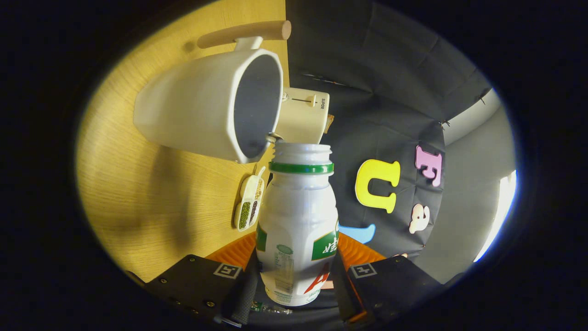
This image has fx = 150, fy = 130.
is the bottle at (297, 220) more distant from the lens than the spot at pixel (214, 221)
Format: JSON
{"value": false}
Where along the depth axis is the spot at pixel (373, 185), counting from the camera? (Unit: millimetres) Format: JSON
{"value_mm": 722}
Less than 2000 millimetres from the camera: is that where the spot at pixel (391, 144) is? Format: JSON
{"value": true}
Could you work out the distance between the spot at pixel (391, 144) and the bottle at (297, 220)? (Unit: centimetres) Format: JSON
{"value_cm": 91.4}
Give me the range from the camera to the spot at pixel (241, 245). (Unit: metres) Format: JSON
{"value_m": 0.104}
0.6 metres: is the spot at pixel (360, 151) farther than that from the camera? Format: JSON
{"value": true}
